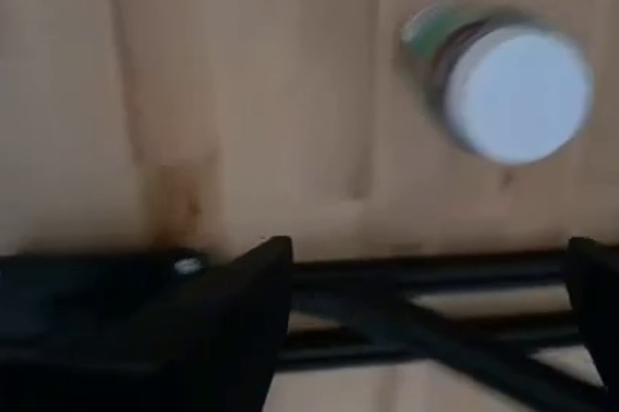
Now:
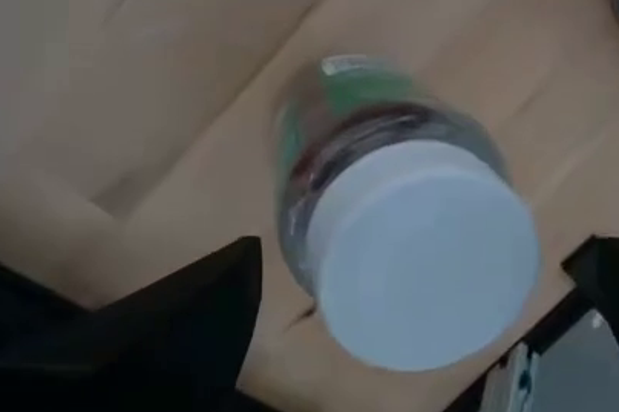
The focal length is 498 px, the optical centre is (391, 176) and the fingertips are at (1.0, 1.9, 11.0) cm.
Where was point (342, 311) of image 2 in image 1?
[498, 148]
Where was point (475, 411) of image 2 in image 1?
out of view
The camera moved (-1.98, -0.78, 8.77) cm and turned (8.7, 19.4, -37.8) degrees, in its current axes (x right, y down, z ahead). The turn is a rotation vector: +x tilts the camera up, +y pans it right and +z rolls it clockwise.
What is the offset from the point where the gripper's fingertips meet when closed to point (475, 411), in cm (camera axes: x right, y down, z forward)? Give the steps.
Match in image 1: out of view, so can't triangulate
Estimated depth ~ 28.9 cm
Right of the camera = (x - centre x) * depth / focal length = (475 - 391) * 28.9 / 498 = 4.9 cm
Down from the camera = (y - centre y) * depth / focal length = (411 - 176) * 28.9 / 498 = 13.6 cm
Offset = (right, down, depth) - fingertips = (4.9, 13.6, 28.9) - (1.0, 1.9, 11.0) = (3.9, 11.7, 17.9) cm
Between the fingers? no
